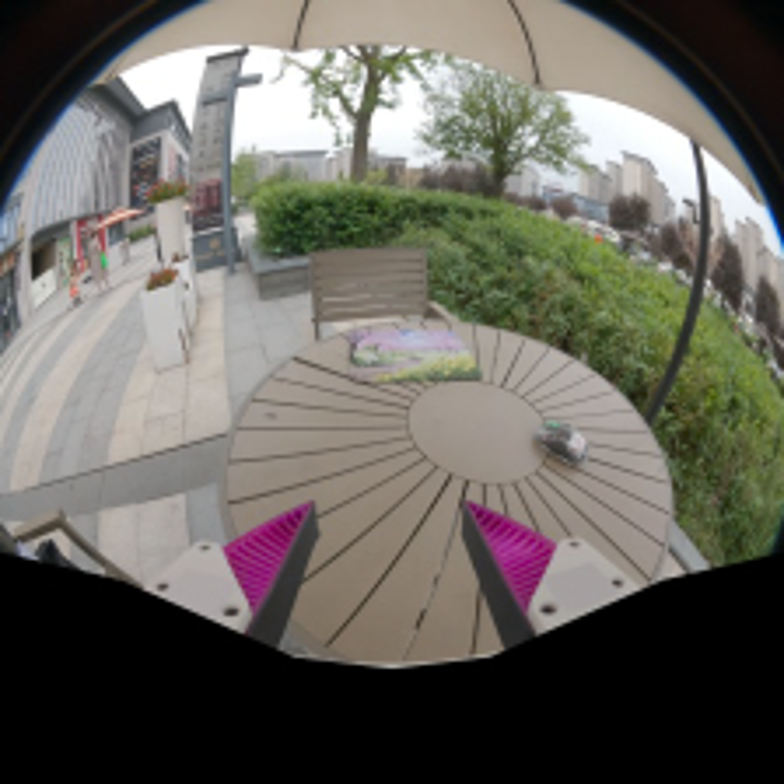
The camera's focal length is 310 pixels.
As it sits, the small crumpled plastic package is 0.036 m tall.
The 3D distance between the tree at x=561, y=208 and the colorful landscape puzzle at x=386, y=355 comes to 6.923 m.
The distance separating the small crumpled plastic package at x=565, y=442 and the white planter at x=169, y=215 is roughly 5.597 m.
